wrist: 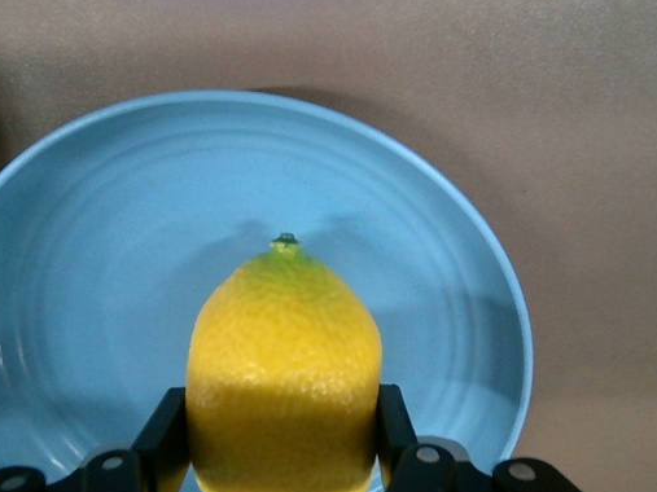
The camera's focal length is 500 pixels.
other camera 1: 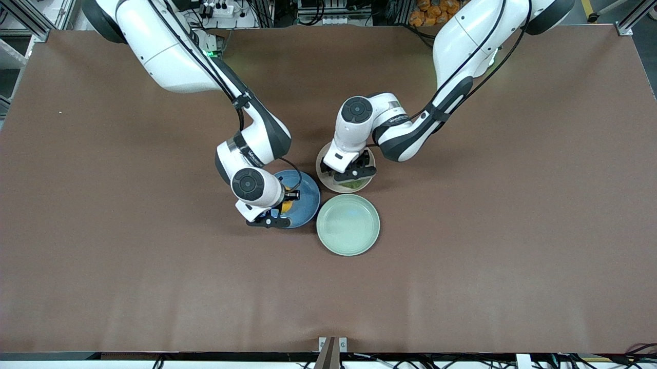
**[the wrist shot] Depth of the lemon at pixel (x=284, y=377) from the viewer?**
13.3 cm

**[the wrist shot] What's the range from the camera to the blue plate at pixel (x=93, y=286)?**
17.7 cm

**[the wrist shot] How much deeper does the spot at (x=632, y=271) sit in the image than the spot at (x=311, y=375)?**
4.8 cm

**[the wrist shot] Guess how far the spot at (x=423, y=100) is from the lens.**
16.1 cm

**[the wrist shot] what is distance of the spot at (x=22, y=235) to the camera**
16.4 cm

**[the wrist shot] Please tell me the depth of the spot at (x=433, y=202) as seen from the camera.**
15.6 cm

